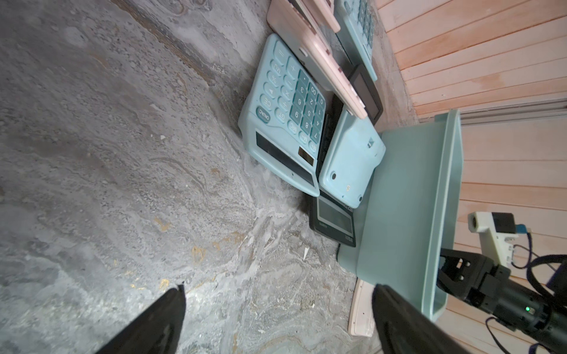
What is the remaining forward travel for the fingers to reach the blue calculator located at (x=280, y=121)? (in millimeters) A rough figure will do. Just the number.

153

Does the extended centerline of the gripper come within 20 mm of the blue calculator located at (x=280, y=121)? Return a boolean.

false

